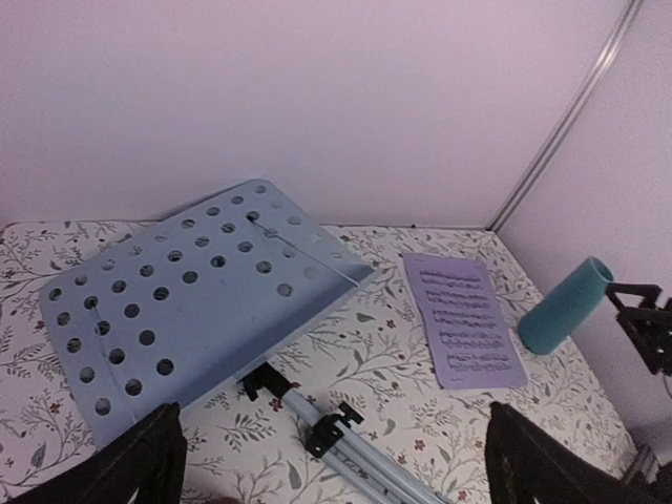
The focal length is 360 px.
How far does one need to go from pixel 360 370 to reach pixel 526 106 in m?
0.647

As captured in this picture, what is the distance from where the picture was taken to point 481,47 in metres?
0.527

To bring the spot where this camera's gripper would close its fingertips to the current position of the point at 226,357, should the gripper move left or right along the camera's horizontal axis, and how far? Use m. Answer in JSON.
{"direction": "left", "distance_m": 0.117}

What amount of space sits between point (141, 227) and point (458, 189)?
0.662 metres

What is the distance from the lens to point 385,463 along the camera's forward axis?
1.187 feet

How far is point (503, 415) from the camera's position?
0.270ft

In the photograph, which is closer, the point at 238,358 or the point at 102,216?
the point at 238,358

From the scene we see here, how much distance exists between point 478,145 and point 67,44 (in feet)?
2.460

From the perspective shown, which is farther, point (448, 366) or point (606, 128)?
point (606, 128)

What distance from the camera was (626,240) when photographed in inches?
24.81

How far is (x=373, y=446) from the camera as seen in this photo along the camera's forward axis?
1.229 feet

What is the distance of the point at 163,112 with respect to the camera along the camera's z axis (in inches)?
16.70

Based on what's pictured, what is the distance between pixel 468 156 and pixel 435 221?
18.6 centimetres

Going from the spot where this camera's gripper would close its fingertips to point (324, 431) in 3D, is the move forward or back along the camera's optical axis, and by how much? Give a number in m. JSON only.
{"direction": "forward", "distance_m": 0.264}

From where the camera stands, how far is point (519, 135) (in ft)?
2.399

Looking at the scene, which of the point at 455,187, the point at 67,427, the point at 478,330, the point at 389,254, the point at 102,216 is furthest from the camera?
the point at 455,187

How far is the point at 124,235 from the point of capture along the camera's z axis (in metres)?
0.493

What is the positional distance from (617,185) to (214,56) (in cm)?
85.8

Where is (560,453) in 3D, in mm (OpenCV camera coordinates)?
(51, 46, 61)

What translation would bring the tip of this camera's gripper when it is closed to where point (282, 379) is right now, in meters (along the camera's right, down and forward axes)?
(-0.059, 0.102, 0.303)

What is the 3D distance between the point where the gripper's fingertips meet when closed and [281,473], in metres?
0.323

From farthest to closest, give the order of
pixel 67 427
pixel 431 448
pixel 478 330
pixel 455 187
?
pixel 455 187 → pixel 478 330 → pixel 431 448 → pixel 67 427

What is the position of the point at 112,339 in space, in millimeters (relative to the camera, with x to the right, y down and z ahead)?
(-255, 106, 352)

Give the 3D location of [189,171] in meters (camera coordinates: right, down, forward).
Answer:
(-0.218, -0.115, 0.508)

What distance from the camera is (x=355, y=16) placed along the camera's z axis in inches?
16.72

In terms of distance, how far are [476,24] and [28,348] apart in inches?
31.66

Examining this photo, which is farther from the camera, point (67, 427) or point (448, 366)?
point (448, 366)
